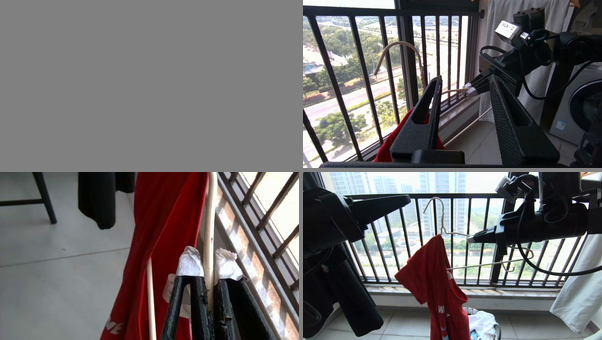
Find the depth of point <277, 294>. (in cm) 92.5 cm
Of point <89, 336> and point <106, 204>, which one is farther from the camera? point <89, 336>
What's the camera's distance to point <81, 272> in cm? 122.4 cm
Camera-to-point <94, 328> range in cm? 108.8 cm
